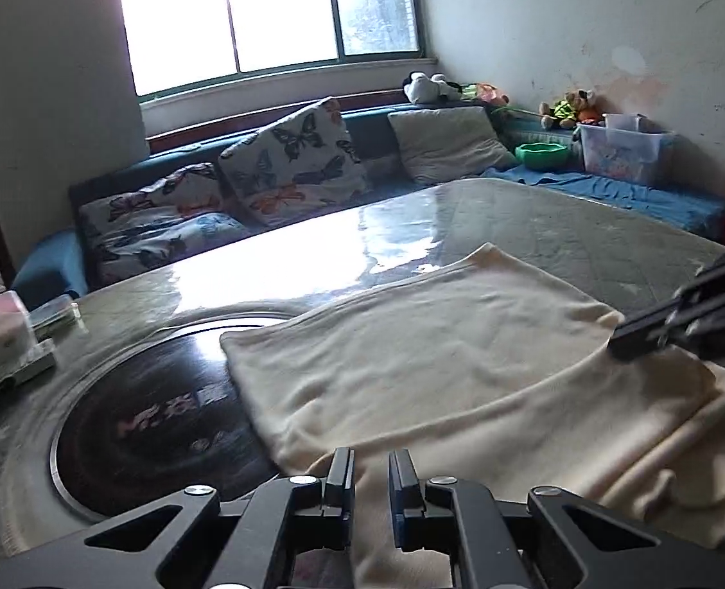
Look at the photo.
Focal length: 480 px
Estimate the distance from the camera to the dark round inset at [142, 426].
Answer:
30.9 centimeters
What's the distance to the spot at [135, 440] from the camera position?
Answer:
29.5 centimeters
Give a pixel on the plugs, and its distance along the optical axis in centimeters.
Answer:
Not in this picture
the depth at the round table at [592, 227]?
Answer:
54.9 centimeters
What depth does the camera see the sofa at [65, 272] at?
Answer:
122.5 centimeters
